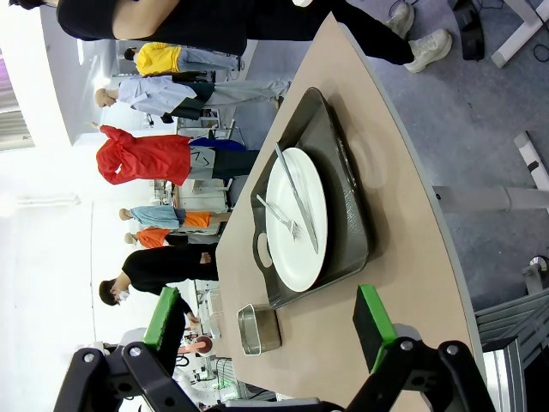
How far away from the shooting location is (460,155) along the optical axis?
44.00 inches

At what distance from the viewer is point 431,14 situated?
1.120 metres

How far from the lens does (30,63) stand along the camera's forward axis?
2460 millimetres

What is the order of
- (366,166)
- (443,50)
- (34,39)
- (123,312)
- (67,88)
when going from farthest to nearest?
(123,312) → (67,88) → (34,39) → (443,50) → (366,166)

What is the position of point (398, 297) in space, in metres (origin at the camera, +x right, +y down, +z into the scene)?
(0.146, 0.101, 0.340)

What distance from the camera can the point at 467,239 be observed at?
3.591ft

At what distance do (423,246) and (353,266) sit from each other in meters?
0.119

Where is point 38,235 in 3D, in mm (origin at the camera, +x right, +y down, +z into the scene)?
(-3470, 345, 3616)

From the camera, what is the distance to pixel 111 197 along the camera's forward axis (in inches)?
171.99

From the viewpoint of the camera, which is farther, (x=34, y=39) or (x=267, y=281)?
(x=34, y=39)

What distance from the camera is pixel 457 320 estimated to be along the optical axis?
0.256m

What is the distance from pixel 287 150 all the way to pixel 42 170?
16.255 feet

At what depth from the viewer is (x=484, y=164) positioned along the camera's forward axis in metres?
1.010

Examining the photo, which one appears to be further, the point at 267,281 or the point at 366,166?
the point at 267,281

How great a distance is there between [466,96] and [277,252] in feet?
3.417

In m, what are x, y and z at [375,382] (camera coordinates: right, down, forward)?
(0.030, 0.050, 0.080)

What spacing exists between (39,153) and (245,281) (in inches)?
188.85

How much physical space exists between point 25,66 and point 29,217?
2262 mm

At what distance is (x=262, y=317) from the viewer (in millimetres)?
695

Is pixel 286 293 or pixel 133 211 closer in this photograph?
pixel 286 293

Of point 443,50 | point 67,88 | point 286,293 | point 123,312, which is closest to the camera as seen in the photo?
point 286,293

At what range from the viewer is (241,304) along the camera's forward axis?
40.04 inches

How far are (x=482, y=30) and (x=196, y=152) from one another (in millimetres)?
2320
